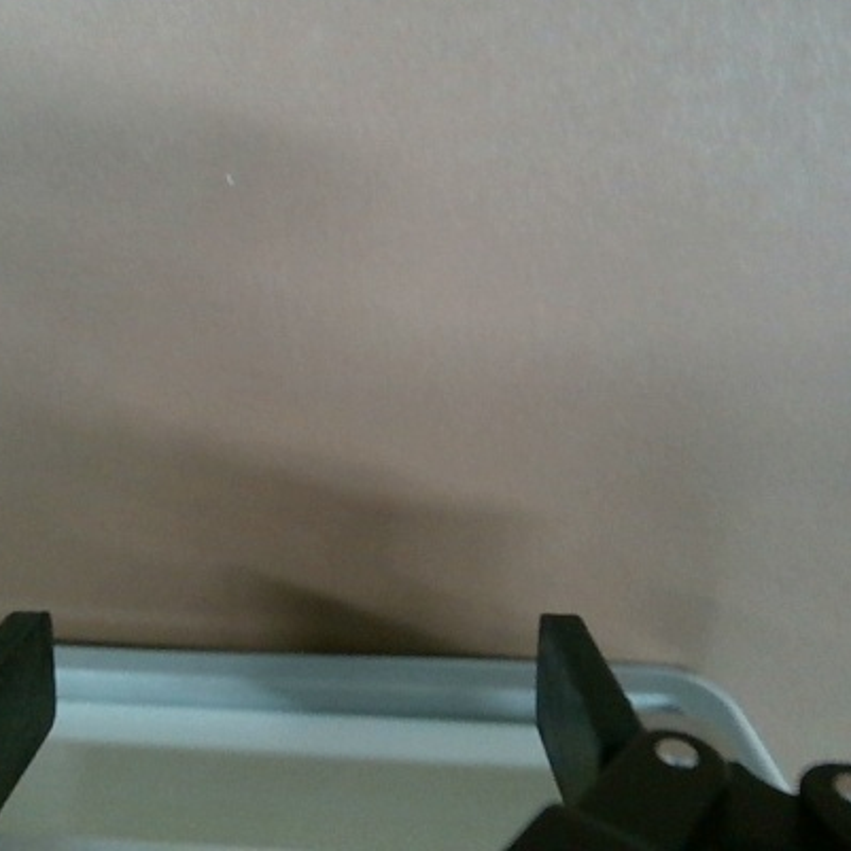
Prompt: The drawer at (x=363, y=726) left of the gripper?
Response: No.

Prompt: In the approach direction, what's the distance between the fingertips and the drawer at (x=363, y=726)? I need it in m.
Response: 0.022

